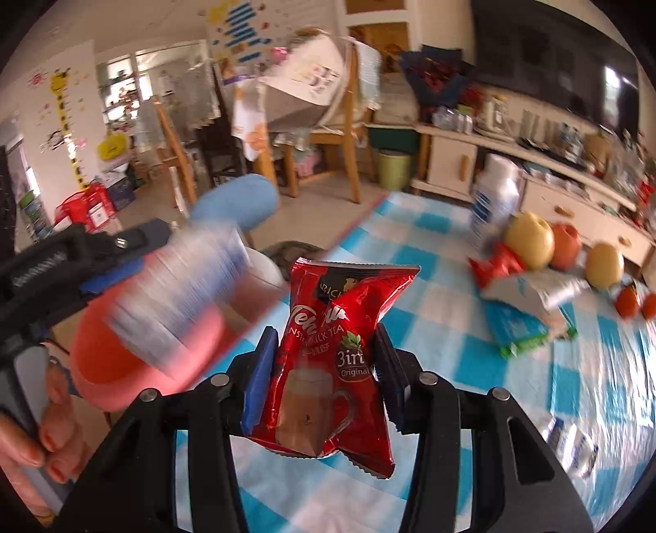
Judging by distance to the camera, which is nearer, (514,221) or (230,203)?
(514,221)

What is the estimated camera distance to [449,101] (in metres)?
1.019

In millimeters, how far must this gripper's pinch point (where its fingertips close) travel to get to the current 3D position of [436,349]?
144

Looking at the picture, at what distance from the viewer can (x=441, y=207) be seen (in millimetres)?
423

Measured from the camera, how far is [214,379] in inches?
2.88

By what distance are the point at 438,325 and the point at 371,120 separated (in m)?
1.481

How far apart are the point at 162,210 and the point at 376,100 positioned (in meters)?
1.898

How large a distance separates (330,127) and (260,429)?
4.498 ft

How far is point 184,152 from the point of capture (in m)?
1.341

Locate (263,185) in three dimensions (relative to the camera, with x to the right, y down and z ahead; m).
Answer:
(-0.159, -0.212, 0.615)

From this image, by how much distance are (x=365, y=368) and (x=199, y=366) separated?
19.9 centimetres

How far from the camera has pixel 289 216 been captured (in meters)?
1.391

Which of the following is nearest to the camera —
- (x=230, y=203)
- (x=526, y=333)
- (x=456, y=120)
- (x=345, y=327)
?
(x=345, y=327)

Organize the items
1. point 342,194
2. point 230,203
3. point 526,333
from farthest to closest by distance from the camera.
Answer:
point 342,194
point 230,203
point 526,333

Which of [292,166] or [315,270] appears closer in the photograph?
[315,270]

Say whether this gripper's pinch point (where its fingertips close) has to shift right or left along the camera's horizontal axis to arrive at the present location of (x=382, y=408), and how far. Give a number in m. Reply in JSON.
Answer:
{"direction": "right", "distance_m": 0.020}

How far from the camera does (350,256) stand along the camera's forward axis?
32.9 centimetres

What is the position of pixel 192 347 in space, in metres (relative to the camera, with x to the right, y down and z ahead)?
(-0.125, 0.075, 0.206)

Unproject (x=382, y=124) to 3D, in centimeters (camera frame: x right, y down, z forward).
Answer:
(34.4, -84.5, 128.7)

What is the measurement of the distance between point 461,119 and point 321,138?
2.472 feet

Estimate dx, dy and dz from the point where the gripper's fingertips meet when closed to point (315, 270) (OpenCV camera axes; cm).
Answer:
(-0.6, -3.5, 0.6)

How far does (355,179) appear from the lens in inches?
52.09

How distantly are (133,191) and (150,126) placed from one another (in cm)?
175.4

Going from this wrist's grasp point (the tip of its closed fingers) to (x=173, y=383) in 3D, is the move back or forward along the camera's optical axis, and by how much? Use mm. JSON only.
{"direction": "forward", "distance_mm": 56}

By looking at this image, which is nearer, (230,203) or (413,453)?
(413,453)

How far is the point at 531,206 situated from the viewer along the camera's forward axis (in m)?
0.964

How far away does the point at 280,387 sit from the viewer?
0.296ft
